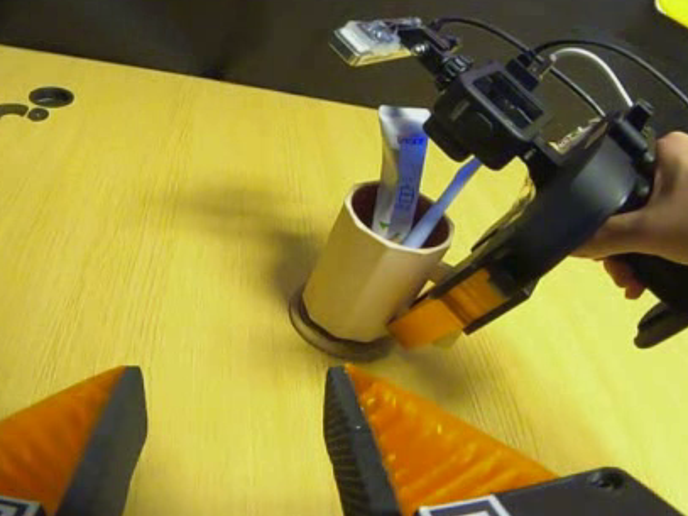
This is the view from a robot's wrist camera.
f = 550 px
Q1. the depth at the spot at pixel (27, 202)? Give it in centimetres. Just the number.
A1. 39.4

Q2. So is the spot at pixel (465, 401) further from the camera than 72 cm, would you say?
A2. No

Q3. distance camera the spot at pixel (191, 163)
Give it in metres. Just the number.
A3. 0.516

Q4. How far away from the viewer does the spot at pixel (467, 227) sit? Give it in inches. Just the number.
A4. 23.0

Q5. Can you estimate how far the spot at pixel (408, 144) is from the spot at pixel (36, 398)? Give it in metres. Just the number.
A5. 0.277

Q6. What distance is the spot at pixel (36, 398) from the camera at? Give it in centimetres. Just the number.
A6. 27.8

